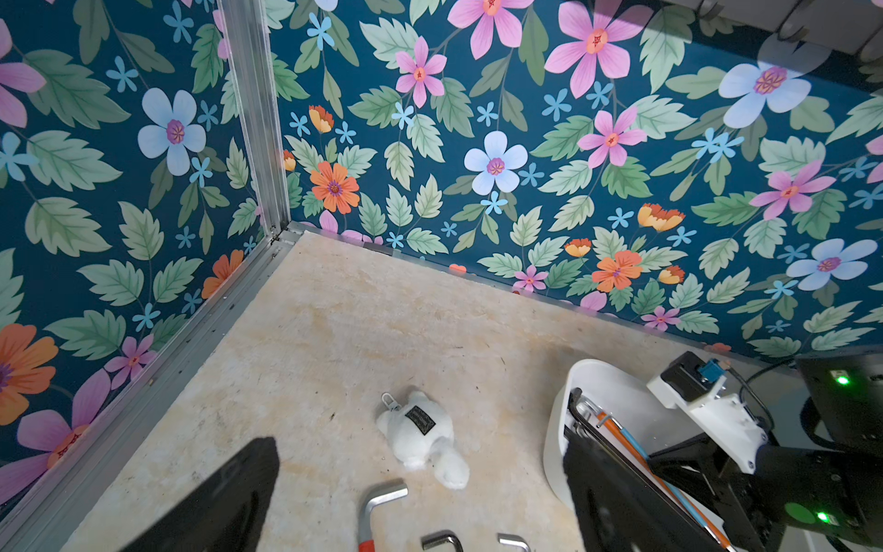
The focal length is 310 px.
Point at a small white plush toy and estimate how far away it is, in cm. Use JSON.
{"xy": [415, 426], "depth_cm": 31.8}
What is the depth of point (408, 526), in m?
0.295
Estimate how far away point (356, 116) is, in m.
0.446
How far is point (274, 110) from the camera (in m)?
0.461
